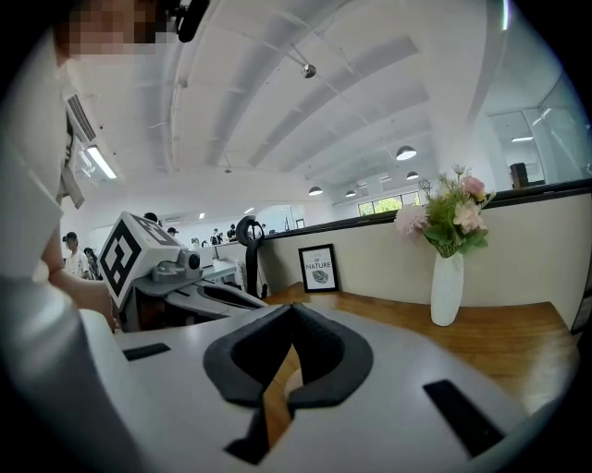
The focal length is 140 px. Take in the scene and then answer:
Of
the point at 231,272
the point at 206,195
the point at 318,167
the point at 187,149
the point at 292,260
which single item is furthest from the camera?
the point at 318,167

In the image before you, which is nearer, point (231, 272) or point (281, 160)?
point (231, 272)

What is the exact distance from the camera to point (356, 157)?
4432 millimetres

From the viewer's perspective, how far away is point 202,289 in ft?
0.433

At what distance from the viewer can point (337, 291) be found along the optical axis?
0.549 metres

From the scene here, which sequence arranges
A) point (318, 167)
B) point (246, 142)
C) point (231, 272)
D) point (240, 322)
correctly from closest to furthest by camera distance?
point (240, 322), point (231, 272), point (246, 142), point (318, 167)

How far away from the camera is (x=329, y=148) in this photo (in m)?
4.007

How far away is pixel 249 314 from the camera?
0.277ft

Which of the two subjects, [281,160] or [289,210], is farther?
[289,210]

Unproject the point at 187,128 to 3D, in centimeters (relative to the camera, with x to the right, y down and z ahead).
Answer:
(-227.9, -223.3, 209.6)

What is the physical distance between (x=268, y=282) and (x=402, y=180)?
20.083 ft

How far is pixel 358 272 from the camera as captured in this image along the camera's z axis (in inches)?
19.18

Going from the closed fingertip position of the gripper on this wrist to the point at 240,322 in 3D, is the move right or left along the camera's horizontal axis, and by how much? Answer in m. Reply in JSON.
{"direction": "left", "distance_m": 0.025}

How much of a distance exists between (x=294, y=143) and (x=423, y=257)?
4397 mm

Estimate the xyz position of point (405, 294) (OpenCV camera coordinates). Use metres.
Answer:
(0.349, 0.191, 0.350)

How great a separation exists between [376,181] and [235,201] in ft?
17.886

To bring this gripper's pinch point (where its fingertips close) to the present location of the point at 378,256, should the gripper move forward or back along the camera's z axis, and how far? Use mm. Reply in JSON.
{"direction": "forward", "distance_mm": 320}

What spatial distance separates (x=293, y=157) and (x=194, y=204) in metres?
3.487

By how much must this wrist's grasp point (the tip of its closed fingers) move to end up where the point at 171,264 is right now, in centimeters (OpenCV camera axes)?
(-12.1, -2.1, 1.0)

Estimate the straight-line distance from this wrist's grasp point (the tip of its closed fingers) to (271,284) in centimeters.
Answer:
94.5

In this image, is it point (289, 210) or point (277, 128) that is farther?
point (289, 210)

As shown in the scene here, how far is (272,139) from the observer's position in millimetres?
3496

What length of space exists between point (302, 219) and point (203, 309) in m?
5.281

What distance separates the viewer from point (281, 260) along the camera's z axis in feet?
2.834

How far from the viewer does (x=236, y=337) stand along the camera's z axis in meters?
0.058

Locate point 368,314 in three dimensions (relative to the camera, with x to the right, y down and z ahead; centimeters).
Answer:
(22.0, 24.2, 35.3)

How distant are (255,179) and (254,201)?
2.556ft
